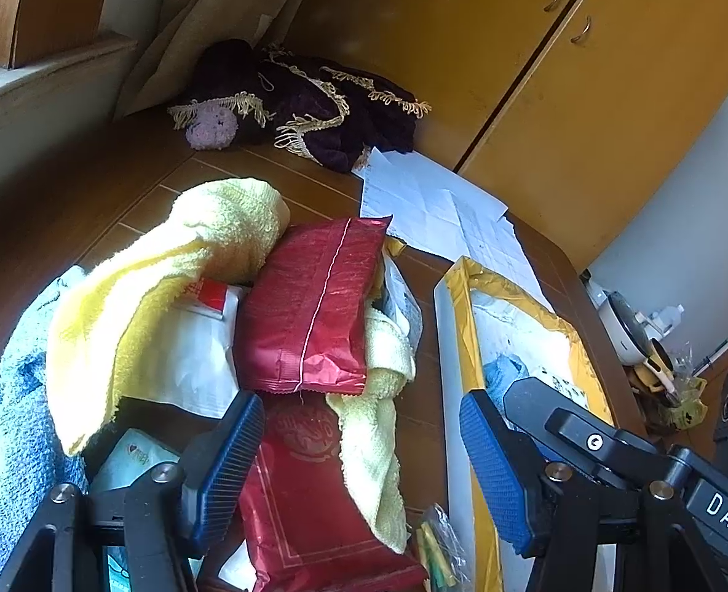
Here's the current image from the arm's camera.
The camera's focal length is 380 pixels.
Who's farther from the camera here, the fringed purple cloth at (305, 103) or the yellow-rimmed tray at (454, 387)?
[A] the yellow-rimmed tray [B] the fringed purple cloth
B
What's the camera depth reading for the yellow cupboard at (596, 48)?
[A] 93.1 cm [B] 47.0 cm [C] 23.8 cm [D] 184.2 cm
B
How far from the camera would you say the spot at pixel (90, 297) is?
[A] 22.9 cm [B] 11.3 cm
B
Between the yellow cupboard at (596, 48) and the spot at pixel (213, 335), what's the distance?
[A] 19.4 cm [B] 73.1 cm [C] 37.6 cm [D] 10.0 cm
B
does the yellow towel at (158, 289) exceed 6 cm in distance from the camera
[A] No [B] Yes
B
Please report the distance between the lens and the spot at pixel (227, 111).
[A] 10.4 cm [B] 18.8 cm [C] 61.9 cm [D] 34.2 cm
D
